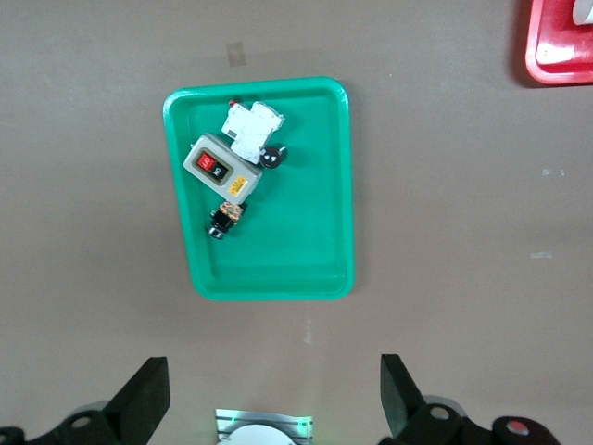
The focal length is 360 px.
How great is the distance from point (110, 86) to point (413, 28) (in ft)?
1.444

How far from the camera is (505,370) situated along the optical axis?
0.613 metres

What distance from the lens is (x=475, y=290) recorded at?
1.879 ft

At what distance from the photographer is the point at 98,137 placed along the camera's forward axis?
56.0 cm

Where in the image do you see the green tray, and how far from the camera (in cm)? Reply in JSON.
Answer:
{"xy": [315, 184], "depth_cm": 54.5}

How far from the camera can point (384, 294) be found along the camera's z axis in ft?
1.942

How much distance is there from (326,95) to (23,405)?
2.917ft

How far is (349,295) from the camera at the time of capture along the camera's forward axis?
59.9cm

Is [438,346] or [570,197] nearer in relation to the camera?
[570,197]

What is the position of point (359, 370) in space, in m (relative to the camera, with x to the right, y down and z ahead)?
(0.109, 0.259, 0.645)

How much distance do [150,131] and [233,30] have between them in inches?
7.64

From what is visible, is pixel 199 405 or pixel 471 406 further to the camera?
pixel 199 405

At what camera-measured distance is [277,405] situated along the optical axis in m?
0.693

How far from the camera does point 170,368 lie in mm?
692

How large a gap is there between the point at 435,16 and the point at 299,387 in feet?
2.086

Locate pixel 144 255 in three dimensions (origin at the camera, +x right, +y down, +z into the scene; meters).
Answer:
(-0.268, 0.050, 0.618)

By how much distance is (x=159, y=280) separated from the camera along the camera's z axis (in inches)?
24.86
